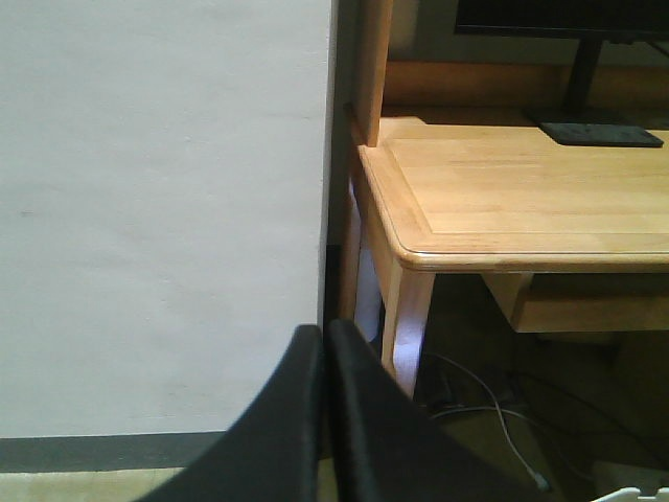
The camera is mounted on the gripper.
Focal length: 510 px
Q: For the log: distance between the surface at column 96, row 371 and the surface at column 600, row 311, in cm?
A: The surface at column 96, row 371 and the surface at column 600, row 311 are 83.8 cm apart.
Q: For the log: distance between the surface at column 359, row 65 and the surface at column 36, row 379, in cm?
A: The surface at column 359, row 65 and the surface at column 36, row 379 are 80.6 cm apart.
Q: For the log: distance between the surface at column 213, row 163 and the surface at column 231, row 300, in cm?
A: The surface at column 213, row 163 and the surface at column 231, row 300 are 26.0 cm apart.
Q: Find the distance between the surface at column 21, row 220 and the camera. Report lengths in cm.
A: The surface at column 21, row 220 appears at a camera distance of 79.5 cm.
